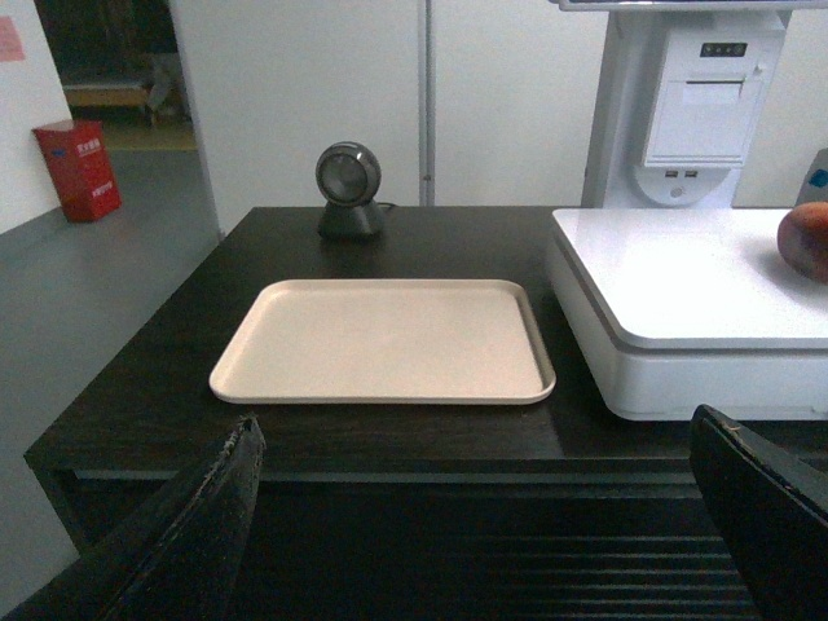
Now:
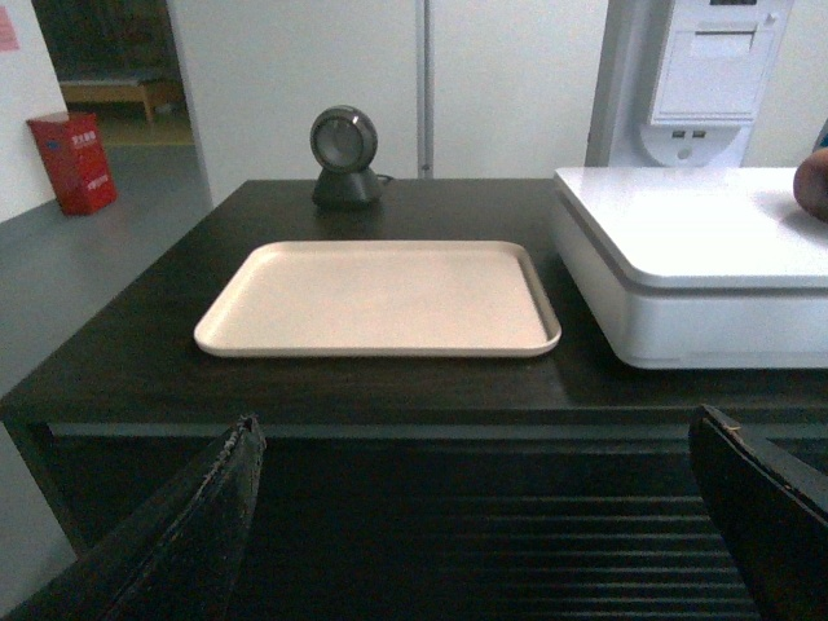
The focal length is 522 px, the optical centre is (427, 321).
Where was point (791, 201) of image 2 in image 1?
[774, 251]
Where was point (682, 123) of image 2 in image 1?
[674, 165]
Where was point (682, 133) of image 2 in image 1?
[675, 173]
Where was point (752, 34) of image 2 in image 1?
[740, 83]
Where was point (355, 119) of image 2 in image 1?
[358, 155]
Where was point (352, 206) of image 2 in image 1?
[356, 238]
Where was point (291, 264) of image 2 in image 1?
[299, 304]
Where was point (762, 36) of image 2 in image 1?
[750, 86]
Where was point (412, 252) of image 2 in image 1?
[414, 290]
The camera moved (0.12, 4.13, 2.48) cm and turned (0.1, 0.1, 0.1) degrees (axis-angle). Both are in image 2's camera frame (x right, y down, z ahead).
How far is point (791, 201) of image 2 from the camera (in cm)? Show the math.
In image 1: (774, 251)
Lens distortion: small
Without the rotation = (774, 251) rotated by (-0.1, -0.1, -0.1) degrees = (772, 251)
Shift in y = 251 − 201 = 50 px
Pixels from centre = 251 − 321 = -70 px
Depth = (focal length × move down − pixels from centre × move ahead) / shift = (522 × 4.13 − (-70) × 2.48) / 50 = (2155.86 − (-173.6)) / 50 = 2329.46 / 50 = 46.6 cm
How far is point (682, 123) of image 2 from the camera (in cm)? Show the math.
In image 1: (674, 165)
Lens distortion: small
Without the rotation = (674, 165) rotated by (-0.1, -0.1, -0.1) degrees = (672, 166)
Shift in y = 166 − 123 = 43 px
Pixels from centre = 166 − 321 = -155 px
Depth = (focal length × move down − pixels from centre × move ahead) / shift = (522 × 4.13 − (-155) × 2.48) / 43 = (2155.86 − (-384.4)) / 43 = 2540.26 / 43 = 59.1 cm
